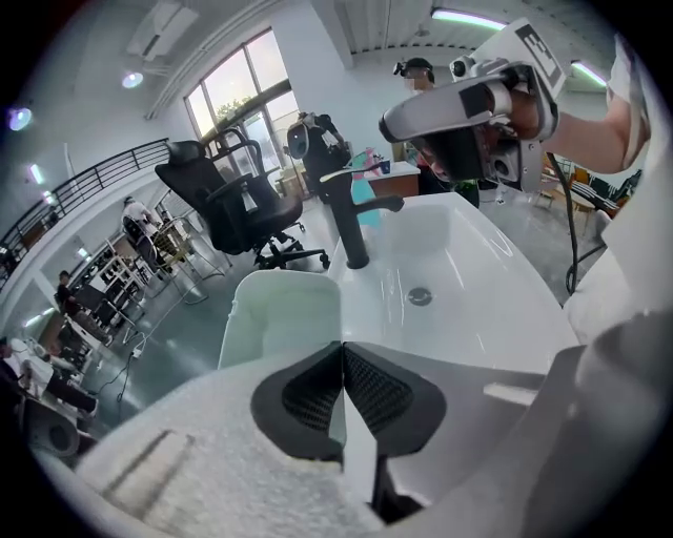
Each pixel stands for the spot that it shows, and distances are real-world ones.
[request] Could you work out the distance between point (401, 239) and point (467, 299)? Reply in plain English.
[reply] Close to 26.3 cm.
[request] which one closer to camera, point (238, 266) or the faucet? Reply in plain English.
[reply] That would be the faucet.
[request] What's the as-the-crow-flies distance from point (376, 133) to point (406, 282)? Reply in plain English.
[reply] Estimated: 352.1 cm.
